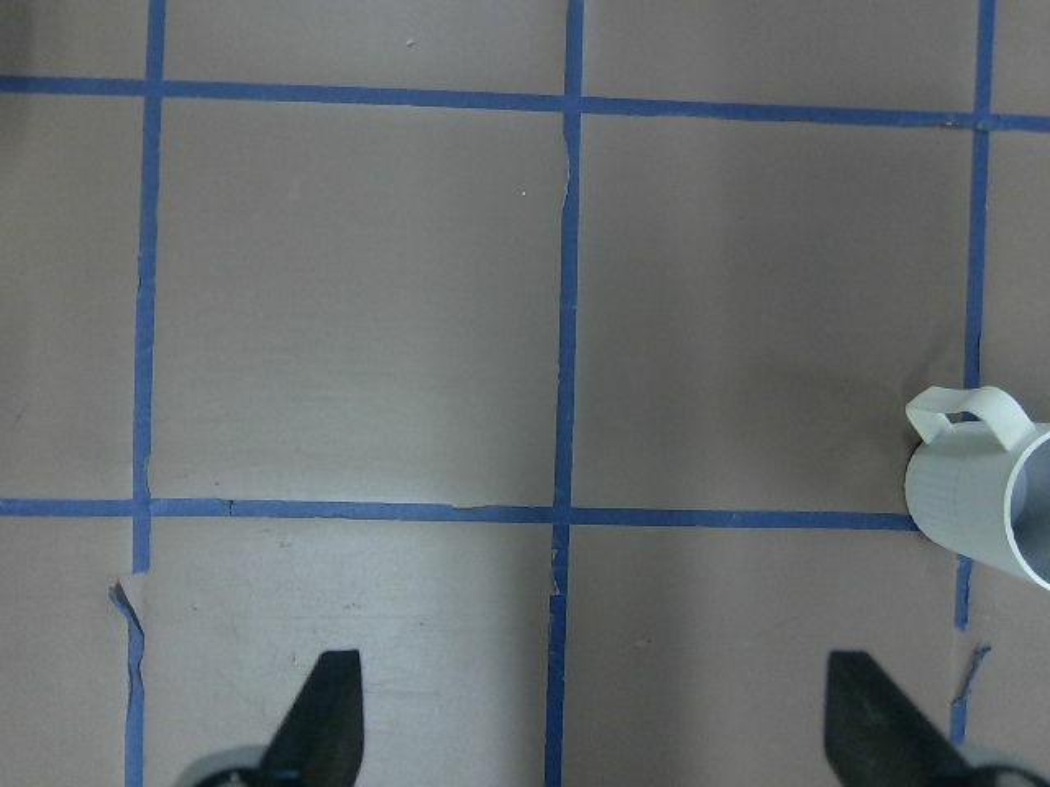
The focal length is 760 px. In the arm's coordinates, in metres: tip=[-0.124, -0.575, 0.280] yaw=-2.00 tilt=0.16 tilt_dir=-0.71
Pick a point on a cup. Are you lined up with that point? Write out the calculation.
Cup: at (978, 474)
Where the gripper would land: (534, 517)
Error right in the picture ≈ 0.221 m
Error up in the picture ≈ 0.024 m
Picture right, in the arm's axes = (cos(yaw), sin(yaw)) = (cos(-2.00), sin(-2.00)) = (-0.416, -0.909)
Picture up, in the arm's axes = (-sin(yaw), cos(yaw)) = (0.909, -0.416)
Move = error right × picture right + error up × picture up = 0.221 × (-0.416, -0.909) + 0.024 × (0.909, -0.416) = (-0.070, -0.211) m
Target = tip + move = (-0.124, -0.575) + (-0.070, -0.211) = (-0.194, -0.786) m
Length of the move = √((-0.070)² + (-0.211)²) = 0.222 m
Lined up (within 0.02 m)? 0.222 ≥ 0.02, so no
